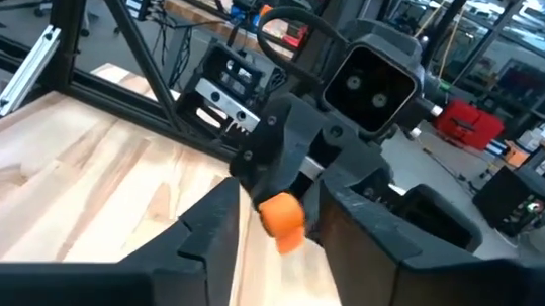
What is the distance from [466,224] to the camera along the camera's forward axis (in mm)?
181

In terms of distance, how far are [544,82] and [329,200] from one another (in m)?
5.736

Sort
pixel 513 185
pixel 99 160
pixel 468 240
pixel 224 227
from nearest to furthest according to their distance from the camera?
pixel 224 227
pixel 468 240
pixel 99 160
pixel 513 185

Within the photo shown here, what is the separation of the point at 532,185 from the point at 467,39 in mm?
2243

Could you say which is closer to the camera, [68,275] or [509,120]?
[68,275]

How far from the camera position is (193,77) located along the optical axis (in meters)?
0.203

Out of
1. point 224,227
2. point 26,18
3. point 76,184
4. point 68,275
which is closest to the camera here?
point 68,275

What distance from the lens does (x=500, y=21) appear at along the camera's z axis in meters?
4.092

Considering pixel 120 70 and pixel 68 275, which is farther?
pixel 120 70

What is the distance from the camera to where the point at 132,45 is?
489 mm

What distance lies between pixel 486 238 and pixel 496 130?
2.545m

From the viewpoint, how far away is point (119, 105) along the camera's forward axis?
0.552 m

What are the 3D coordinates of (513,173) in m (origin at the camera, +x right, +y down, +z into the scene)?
(2.092, 0.174, 2.977)

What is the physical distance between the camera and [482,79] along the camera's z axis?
4525mm

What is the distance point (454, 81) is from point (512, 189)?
2.086 metres

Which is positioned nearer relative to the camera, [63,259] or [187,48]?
[63,259]

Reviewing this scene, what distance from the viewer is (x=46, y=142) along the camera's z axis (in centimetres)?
43.0

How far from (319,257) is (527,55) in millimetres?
5213

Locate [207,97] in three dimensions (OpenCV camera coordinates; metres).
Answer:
(-0.040, -0.035, 0.203)

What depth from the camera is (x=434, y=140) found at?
4504 millimetres

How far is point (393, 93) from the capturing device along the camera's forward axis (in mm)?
196

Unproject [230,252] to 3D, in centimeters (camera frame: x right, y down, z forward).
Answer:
(-1.1, 2.6, 8.5)

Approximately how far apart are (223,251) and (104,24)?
355.5 centimetres
